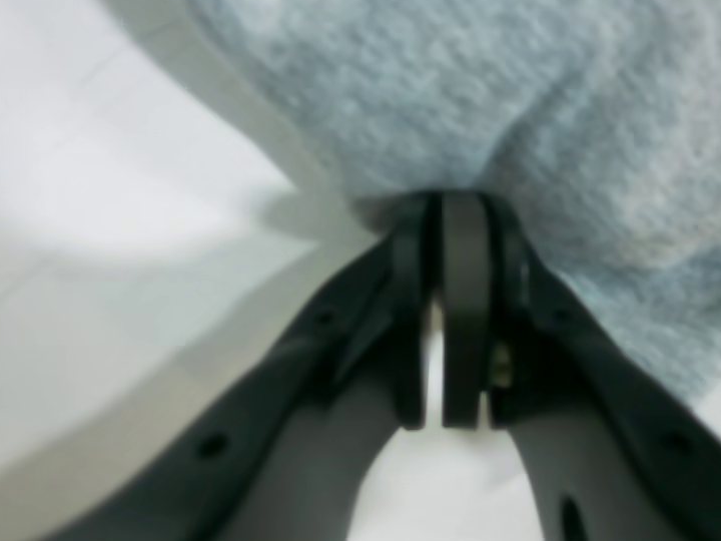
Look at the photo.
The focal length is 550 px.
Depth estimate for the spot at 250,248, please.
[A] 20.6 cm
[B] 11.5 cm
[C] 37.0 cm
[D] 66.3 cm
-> [B]
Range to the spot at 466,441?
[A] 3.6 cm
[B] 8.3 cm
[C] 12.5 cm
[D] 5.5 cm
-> [C]
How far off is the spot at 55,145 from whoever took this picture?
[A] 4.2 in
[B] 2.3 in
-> [A]
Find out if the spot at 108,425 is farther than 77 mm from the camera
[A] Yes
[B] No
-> [A]
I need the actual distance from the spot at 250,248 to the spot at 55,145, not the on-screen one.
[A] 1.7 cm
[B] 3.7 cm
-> [B]
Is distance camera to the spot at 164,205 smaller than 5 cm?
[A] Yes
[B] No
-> [B]
